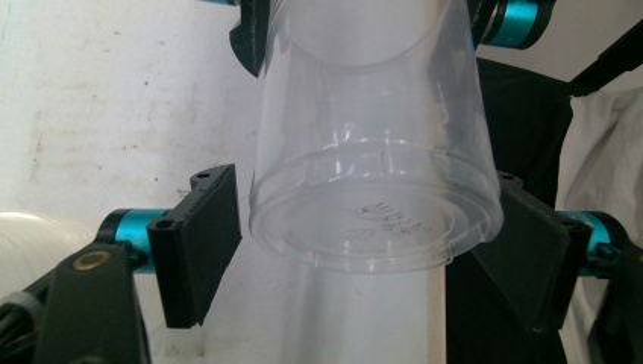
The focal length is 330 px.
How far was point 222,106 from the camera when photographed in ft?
0.747

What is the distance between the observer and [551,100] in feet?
1.245

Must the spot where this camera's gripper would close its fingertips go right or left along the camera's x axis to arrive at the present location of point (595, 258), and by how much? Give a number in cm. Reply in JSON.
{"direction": "right", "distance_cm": 5.0}

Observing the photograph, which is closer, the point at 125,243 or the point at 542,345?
the point at 125,243

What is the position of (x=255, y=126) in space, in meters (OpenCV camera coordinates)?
(-0.046, -0.038, 0.226)

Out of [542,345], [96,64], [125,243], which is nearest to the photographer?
[125,243]

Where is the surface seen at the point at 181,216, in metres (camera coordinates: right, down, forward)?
(-0.033, 0.008, 0.077)

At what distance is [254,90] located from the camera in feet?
0.758

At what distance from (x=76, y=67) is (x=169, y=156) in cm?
9.3

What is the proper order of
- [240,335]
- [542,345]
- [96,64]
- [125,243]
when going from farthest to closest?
[542,345]
[96,64]
[240,335]
[125,243]

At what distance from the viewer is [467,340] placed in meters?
0.337

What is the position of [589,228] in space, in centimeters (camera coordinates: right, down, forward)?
(5.6, 1.0, 6.9)

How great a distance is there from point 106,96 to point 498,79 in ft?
1.247

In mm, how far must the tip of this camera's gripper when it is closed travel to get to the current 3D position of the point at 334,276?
112

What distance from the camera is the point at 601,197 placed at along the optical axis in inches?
13.06

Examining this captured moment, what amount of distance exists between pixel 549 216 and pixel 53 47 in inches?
11.88

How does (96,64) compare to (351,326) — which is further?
(96,64)

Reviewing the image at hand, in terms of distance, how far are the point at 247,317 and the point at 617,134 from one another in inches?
16.50

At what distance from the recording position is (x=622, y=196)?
32.1 centimetres

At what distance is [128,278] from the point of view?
61 millimetres

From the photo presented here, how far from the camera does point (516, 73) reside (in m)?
0.380

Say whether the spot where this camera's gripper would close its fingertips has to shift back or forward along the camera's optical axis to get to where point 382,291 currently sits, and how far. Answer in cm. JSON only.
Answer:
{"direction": "forward", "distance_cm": 9.8}

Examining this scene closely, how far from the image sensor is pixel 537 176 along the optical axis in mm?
363

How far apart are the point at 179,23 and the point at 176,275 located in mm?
223

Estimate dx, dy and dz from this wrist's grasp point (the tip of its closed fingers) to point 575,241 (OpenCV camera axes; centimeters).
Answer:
(4.4, 0.5, -4.5)

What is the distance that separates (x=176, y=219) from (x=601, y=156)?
0.437 m

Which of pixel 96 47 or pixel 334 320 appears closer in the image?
pixel 334 320
